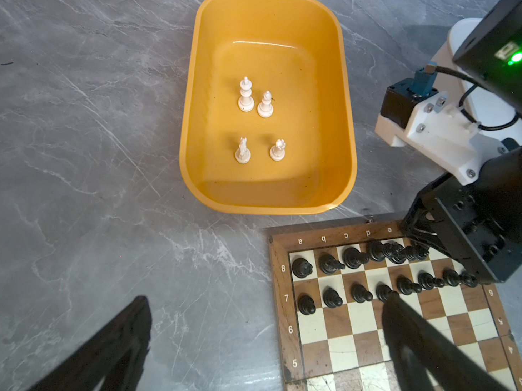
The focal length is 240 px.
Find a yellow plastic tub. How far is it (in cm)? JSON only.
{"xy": [268, 36], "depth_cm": 32.7}
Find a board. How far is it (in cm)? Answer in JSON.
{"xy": [334, 350], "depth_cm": 22.6}
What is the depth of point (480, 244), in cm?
16.1
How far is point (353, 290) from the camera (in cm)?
24.0
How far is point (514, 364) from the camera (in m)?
0.239
